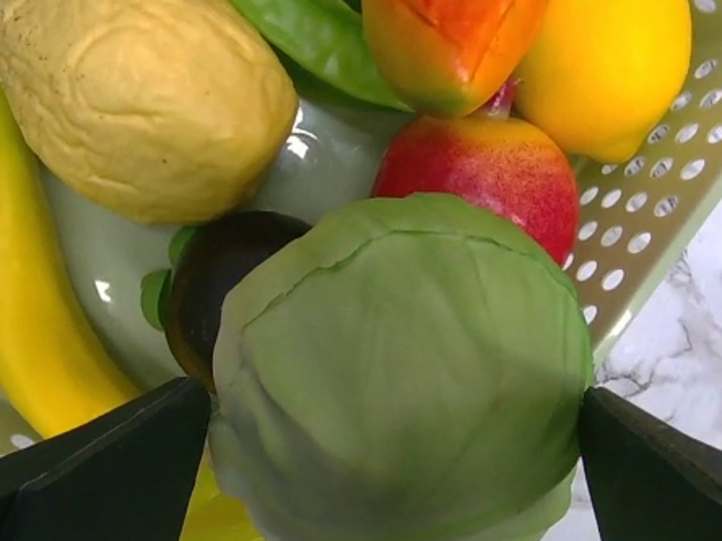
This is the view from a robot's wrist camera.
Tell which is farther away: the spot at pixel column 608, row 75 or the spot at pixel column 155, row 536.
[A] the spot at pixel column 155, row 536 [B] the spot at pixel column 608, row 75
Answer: B
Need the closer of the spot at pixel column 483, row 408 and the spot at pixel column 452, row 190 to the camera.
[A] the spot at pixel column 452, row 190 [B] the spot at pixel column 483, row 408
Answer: B
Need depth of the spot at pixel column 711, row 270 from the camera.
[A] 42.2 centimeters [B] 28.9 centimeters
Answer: B
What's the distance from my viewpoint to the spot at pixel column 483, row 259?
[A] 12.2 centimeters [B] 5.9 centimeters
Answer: A
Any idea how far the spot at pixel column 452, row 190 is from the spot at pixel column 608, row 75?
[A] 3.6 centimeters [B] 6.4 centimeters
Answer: B
